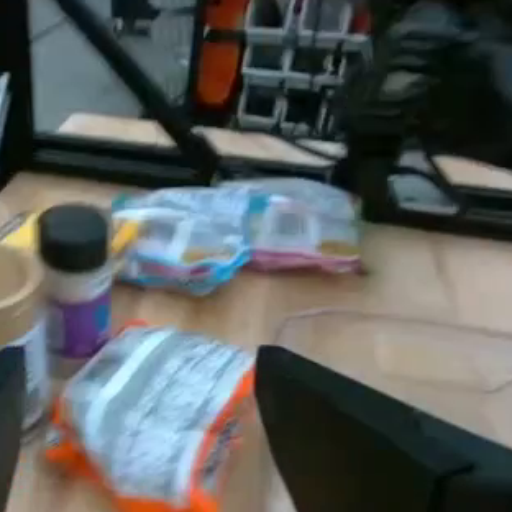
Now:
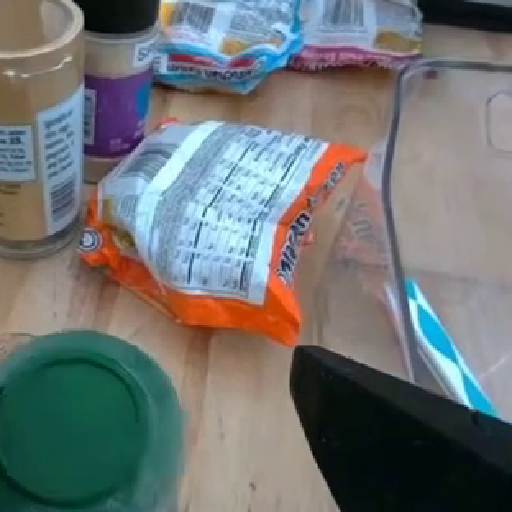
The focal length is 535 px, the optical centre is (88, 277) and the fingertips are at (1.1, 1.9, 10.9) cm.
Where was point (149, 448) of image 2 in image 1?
out of view
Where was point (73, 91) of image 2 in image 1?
[33, 325]
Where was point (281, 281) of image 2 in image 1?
[203, 486]
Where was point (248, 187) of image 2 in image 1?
[181, 398]
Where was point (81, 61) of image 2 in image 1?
[42, 300]
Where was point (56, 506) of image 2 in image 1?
out of view
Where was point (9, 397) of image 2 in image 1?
out of view
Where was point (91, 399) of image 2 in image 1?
out of view
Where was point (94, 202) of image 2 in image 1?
[58, 402]
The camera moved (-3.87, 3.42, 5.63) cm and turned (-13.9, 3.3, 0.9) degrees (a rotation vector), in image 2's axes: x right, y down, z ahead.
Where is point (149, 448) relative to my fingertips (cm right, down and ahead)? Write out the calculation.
Match in image 1: out of view, so can't triangulate
Estimated depth ≈ 9.9 cm
Right of the camera = (x − centre x) × depth / focal length = (149 − 88) × 9.9 / 535 = 1.1 cm
Down from the camera = (y − centre y) × depth / focal length = (448 − 277) × 9.9 / 535 = 3.2 cm
Offset = (right, down, depth) − fingertips = (1.1, 3.2, 9.9) − (1.1, 1.9, 10.9) = (0.0, 1.3, -1.0) cm
If I closed now, would that point be between the fingertips? yes
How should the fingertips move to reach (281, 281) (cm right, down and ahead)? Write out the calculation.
Match in image 1: (203, 486)
Lens distortion: small
Corrected for the turn = (203, 486) rotated by (13.9, -3.3, -0.9) degrees = (167, 344)
Disparity in x = 167 − 281 = -114 px
Pixels from centre = 167 − 88 = 79 px
Depth = (focal length × move right − pixels from centre × move ahead) / disparity = (535 × (-3.87) − 79 × 5.63) / (-114) = (-2070.45 − 444.77) / (-114) = -2515.22 / (-114) = 22.1 cm
Right of the camera = (x − centre x) × depth / focal length = (281 − 88) × 22.1 / 535 = 8.0 cm
Down from the camera = (y − centre y) × depth / focal length = (281 − 277) × 22.1 / 535 = 0.2 cm
Offset = (right, down, depth) − fingertips = (8.0, 0.2, 22.1) − (1.1, 1.9, 10.9) = (6.9, -1.7, 11.2) cm
If I closed now, would that point be between the fingertips? no
